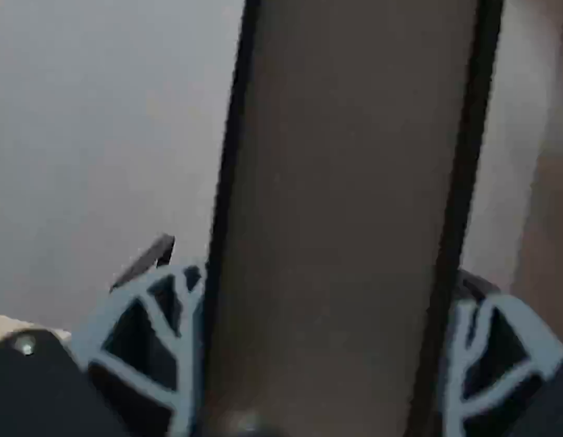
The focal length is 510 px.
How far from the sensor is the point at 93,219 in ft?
4.704

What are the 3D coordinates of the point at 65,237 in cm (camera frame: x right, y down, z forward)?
(-59.7, 6.2, 143.0)

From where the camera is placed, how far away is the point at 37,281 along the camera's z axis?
56.63 inches

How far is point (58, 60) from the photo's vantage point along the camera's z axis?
1.357 m

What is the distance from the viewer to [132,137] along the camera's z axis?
55.68 inches

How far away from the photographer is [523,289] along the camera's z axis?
5.411ft

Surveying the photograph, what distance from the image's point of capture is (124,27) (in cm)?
136.6

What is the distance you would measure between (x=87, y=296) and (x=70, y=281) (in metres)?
0.064

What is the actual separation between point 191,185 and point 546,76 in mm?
1202

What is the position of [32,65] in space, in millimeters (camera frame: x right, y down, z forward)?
(-698, -403, 1350)

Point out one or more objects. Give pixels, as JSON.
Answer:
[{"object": "black book", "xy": [353, 101]}]

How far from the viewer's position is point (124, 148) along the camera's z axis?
1.415 m

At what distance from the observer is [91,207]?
1429 mm

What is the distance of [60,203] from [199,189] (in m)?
0.384
